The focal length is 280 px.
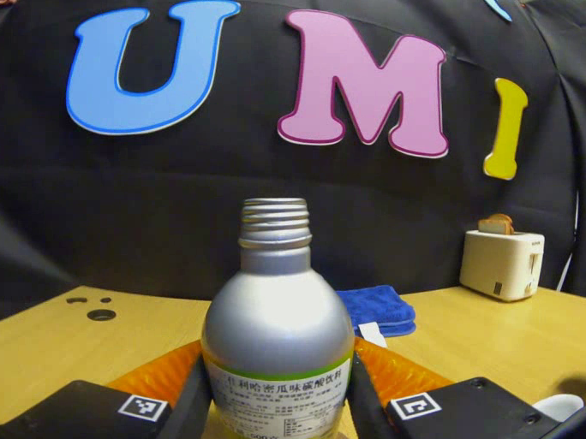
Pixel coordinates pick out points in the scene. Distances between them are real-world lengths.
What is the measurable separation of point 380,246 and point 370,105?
0.279 metres

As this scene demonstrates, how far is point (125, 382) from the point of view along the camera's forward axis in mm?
71

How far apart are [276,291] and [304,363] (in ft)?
0.093

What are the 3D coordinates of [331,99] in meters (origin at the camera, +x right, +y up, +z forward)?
(0.062, 0.213, 0.390)

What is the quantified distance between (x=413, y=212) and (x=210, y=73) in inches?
17.37

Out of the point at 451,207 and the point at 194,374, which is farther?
the point at 451,207

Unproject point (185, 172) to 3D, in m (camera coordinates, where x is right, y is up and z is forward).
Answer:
(-0.165, 0.082, 0.391)

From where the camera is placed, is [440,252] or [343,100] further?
[440,252]

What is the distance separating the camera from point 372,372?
0.289ft

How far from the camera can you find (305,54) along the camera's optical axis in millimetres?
365

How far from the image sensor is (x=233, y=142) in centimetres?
39.1

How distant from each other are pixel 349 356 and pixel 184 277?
40.2cm

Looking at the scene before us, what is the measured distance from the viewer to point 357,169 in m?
0.439

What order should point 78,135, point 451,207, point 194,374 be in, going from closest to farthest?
point 194,374 < point 78,135 < point 451,207

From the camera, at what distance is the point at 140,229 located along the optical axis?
0.400 meters

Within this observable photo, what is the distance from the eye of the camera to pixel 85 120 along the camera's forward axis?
317 mm

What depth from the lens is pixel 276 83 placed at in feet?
1.233

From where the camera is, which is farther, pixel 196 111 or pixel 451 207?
pixel 451 207

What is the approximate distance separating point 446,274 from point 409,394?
1.773ft

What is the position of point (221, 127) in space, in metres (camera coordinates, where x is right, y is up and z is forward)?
(-0.107, 0.158, 0.380)

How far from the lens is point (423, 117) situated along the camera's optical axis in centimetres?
42.8

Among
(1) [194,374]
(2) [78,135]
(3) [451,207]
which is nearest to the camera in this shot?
(1) [194,374]

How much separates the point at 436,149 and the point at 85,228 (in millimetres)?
660
